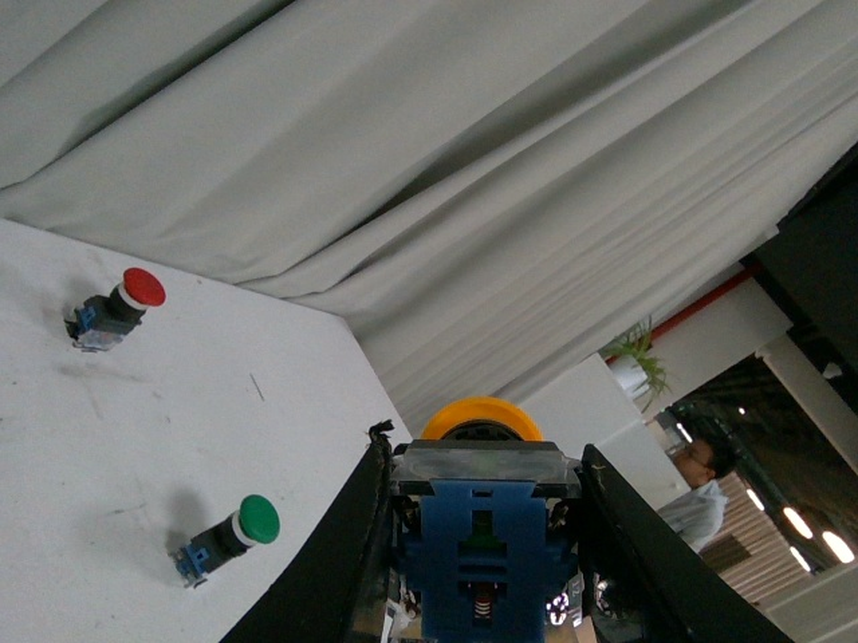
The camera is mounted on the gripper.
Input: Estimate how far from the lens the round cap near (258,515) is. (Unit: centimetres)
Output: Its depth is about 39.7cm.
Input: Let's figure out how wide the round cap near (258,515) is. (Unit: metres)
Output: It's about 0.037m across.
